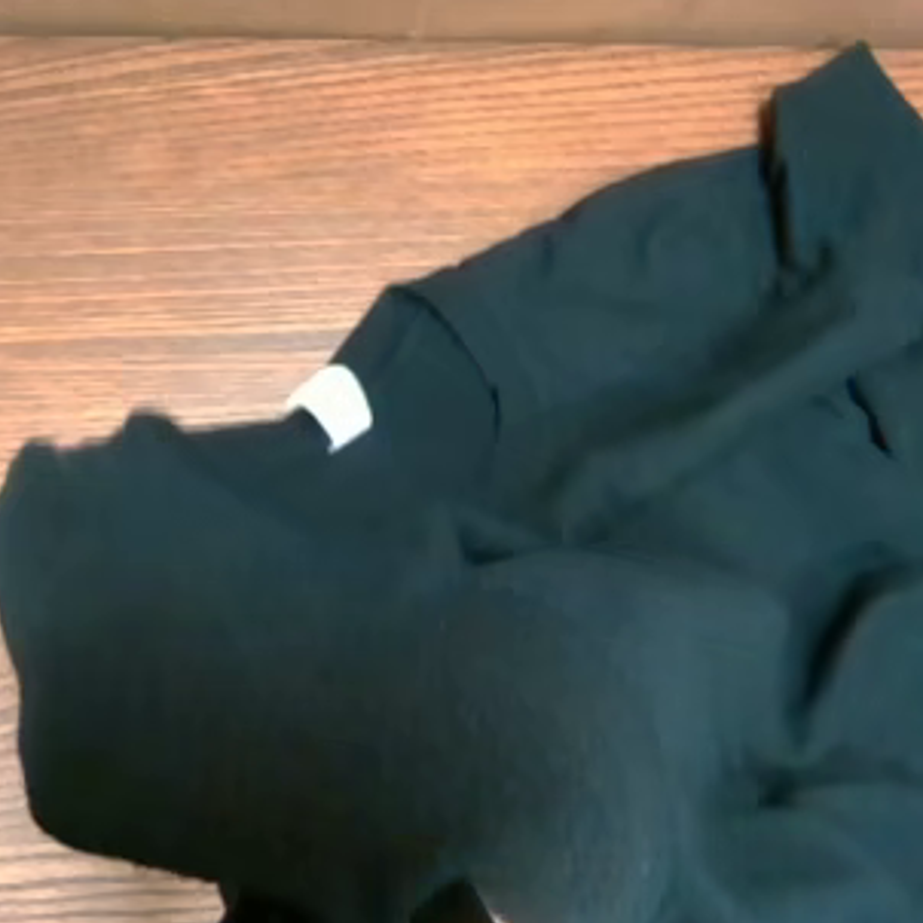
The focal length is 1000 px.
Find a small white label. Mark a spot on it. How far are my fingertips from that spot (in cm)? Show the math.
Where the fingertips would meet: pixel (360, 859), depth ≈ 9.5 cm
Small white label: pixel (328, 395), depth ≈ 42.6 cm
Forward = object depth - fingertip depth = 42.6 - 9.5 = 33.1 cm
Right of the fingertips ≈ -1.7 cm
Down from the fingertips ≈ -8.2 cm
Straight-line distance = √(forward² + right² + down²) = √(33.1² + (-1.7)² + (-8.2)²) = 34.1 cm
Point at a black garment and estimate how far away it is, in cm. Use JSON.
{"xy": [893, 814], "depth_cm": 37.6}
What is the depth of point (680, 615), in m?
0.385
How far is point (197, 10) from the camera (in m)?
0.475
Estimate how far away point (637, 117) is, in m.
0.514
